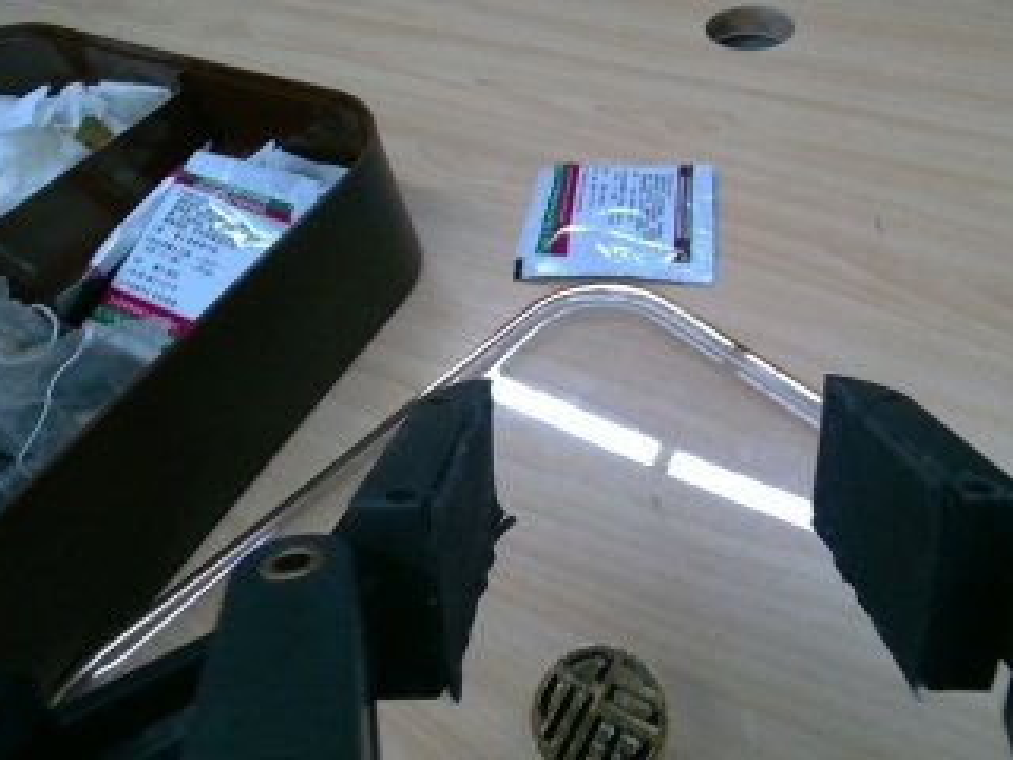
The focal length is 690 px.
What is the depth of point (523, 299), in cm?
28.2
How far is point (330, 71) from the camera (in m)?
0.400
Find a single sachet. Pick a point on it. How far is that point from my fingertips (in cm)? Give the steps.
Where the fingertips would meet: at (654, 420), depth ≈ 11.2 cm
Single sachet: at (622, 223), depth ≈ 29.8 cm
Forward = object depth - fingertip depth = 29.8 - 11.2 = 18.6 cm
Right of the fingertips ≈ 0.1 cm
Down from the fingertips ≈ -7.4 cm
Distance = √(forward² + right² + down²) = √(18.6² + 0.1² + (-7.4)²) = 20.0 cm
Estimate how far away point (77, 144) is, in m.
0.275
